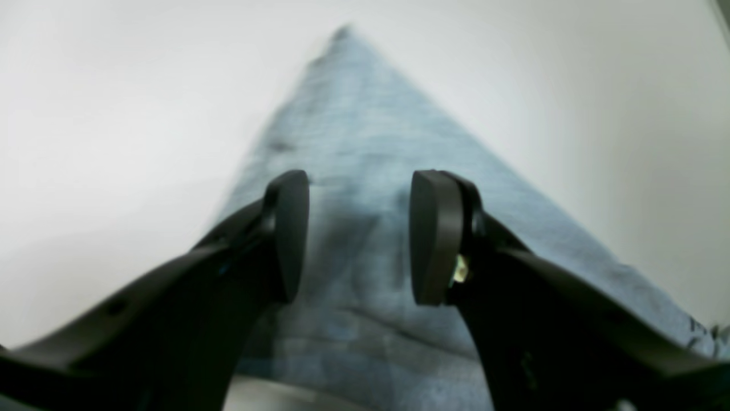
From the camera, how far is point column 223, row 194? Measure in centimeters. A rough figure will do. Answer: That's 16 centimeters.
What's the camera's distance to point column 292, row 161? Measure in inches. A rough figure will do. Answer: Roughly 7 inches.
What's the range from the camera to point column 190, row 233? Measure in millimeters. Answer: Depth: 151 millimeters.
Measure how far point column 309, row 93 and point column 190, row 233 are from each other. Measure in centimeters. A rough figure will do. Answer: Straight line: 10 centimeters.
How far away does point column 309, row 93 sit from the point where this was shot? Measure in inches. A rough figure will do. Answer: The depth is 7 inches.
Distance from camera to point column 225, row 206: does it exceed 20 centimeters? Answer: no
